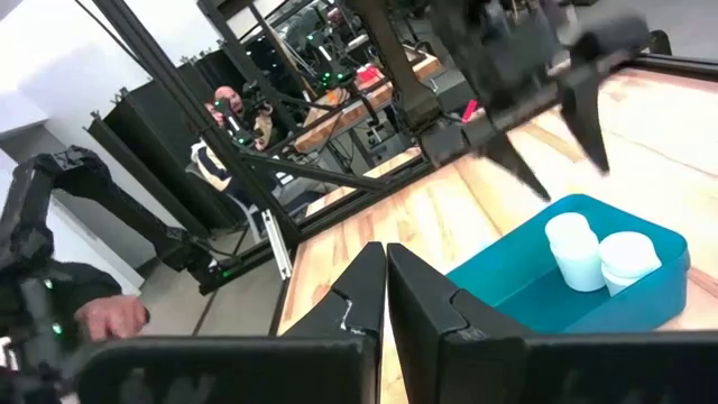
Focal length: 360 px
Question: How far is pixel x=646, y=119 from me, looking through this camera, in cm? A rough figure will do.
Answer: 51 cm

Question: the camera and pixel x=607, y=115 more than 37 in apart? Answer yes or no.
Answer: no

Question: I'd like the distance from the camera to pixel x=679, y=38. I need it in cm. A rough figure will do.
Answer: 230 cm

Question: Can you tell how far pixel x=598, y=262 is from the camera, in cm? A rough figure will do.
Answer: 33 cm

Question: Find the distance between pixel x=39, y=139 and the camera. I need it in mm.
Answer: 3817 mm

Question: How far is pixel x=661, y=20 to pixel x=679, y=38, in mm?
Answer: 451 mm

